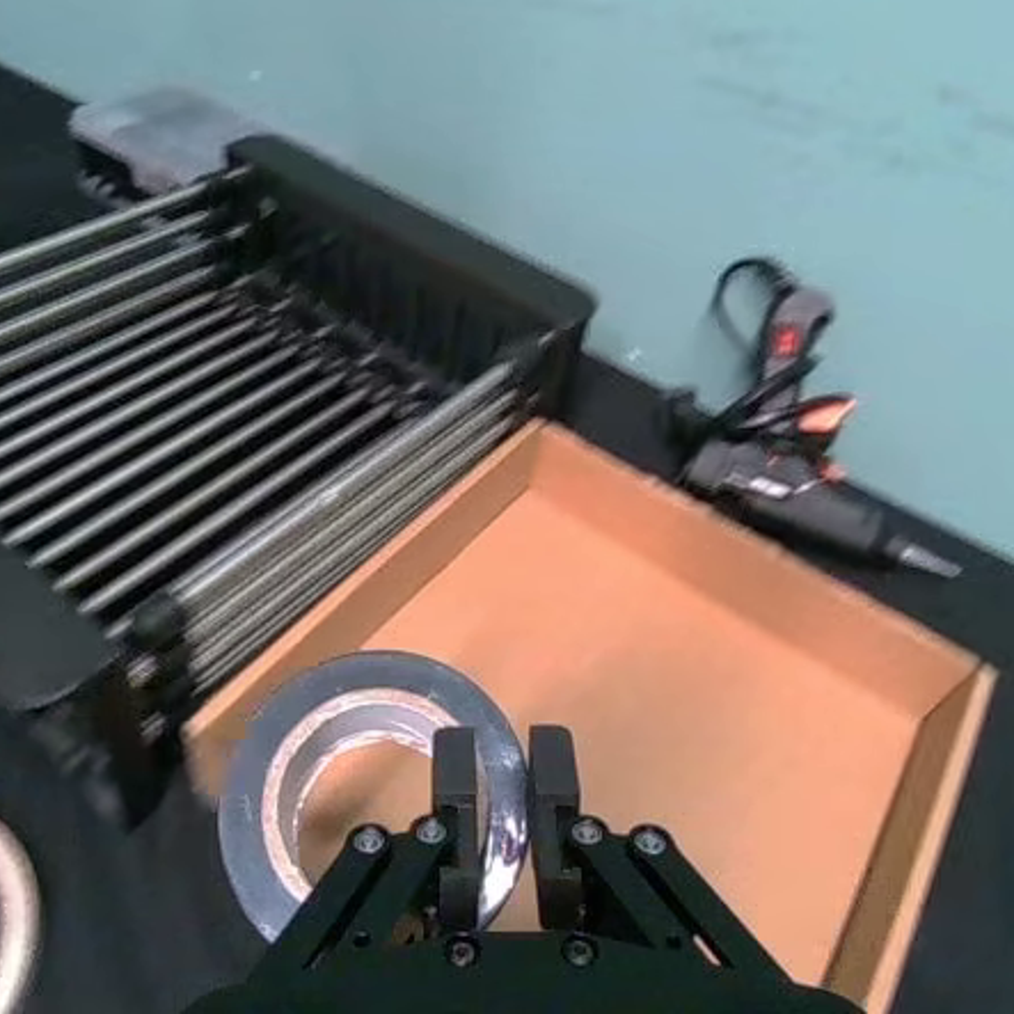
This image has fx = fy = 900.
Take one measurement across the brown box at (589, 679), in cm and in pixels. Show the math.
Real size ≈ 21.5 cm
Edge pixels: (331, 594), (955, 800)
Apparent size = √((955 − 331)² + (800 − 594)²) = 657 px
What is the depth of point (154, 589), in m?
0.355
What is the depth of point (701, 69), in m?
0.396
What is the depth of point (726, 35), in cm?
38.3
